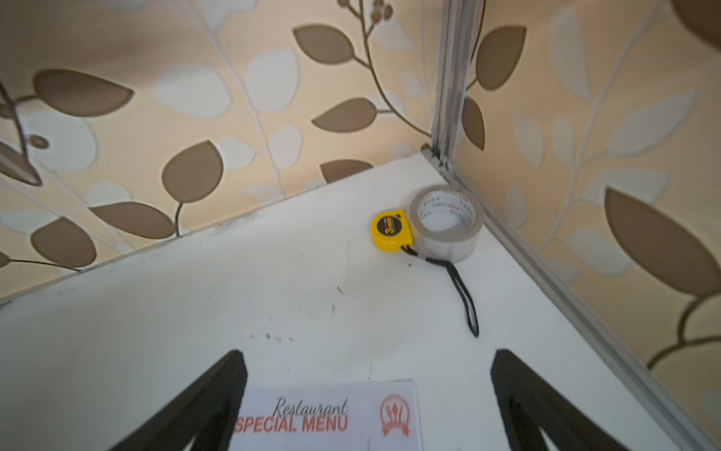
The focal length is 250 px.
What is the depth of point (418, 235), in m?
0.321
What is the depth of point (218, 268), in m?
0.367
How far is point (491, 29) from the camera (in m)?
0.287
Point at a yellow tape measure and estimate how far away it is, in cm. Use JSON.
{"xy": [389, 229], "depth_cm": 34.5}
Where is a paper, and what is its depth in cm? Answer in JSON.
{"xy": [359, 417], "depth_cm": 24.3}
